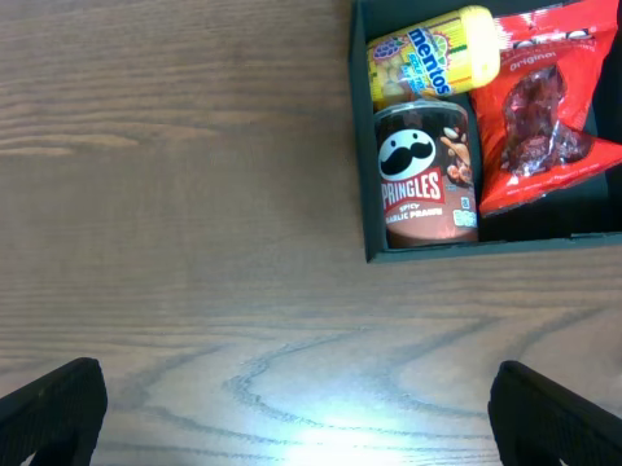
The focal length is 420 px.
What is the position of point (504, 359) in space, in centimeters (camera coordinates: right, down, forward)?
(15.0, 9.8, 33.1)

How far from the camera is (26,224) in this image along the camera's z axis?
0.364m

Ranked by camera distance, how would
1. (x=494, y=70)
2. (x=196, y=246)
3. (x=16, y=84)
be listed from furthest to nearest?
(x=16, y=84), (x=196, y=246), (x=494, y=70)

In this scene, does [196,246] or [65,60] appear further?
[65,60]

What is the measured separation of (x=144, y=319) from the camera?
0.347 metres

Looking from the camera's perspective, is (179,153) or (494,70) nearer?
(494,70)

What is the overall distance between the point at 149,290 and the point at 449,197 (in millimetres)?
249

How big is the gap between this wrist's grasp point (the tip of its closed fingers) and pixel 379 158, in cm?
20.7

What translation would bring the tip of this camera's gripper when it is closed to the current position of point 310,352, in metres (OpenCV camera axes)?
(0.004, 0.062, 0.243)

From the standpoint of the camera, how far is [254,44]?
1.242ft

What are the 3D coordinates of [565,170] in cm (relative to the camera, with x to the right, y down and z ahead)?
(17.8, -4.4, 30.1)

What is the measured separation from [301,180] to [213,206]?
7.9cm

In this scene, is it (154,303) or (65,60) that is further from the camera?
(65,60)

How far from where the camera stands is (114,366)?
0.343 metres

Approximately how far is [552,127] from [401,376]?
0.216m

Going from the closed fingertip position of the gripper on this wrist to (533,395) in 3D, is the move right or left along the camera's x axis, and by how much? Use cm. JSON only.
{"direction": "right", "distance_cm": 4.6}

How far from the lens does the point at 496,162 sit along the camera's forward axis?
1.065 feet

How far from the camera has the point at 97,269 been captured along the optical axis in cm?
35.5

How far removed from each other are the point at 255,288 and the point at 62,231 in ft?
0.593

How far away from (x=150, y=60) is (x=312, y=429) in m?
0.351

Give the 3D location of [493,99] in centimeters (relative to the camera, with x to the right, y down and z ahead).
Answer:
(14.1, -10.4, 33.1)

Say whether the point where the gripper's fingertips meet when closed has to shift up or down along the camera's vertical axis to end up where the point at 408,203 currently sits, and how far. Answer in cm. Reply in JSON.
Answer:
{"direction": "up", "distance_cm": 5.3}

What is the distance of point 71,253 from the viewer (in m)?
0.358

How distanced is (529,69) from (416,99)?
0.081 m

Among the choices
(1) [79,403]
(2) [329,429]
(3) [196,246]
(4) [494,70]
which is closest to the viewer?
(1) [79,403]

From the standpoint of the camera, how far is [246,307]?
345mm

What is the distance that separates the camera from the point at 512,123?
1.071ft
